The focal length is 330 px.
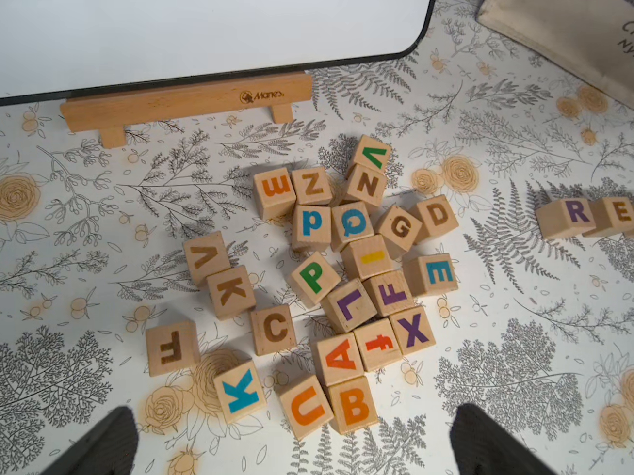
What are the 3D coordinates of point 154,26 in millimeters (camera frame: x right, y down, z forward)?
(-118, -143, 225)

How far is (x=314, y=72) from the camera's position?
1.157ft

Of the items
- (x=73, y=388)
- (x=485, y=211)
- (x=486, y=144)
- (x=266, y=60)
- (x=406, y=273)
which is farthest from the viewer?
(x=486, y=144)

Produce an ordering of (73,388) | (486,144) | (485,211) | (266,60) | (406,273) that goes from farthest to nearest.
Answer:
(486,144) > (485,211) > (406,273) > (266,60) > (73,388)

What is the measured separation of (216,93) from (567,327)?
14.46 inches

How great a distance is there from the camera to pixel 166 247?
267 mm

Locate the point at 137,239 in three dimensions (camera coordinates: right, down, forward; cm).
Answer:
(-15.2, 0.1, 26.4)

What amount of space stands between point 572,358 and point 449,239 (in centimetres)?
14.3

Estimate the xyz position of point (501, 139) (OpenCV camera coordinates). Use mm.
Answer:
(199, -101, 375)

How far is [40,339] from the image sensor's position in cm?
22.8

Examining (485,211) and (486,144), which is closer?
(485,211)

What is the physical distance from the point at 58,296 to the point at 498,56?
1.701ft

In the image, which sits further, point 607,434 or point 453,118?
point 453,118

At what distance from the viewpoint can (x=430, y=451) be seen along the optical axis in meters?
0.265

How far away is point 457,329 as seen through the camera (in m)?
0.300

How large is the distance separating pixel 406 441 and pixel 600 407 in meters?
0.180

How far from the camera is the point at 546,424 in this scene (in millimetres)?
291

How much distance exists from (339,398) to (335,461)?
0.053 m

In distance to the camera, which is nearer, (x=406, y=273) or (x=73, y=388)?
(x=73, y=388)

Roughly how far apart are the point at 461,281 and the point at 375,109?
184mm

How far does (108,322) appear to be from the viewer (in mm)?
241

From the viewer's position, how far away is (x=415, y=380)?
0.917 ft

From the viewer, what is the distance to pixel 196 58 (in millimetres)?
250
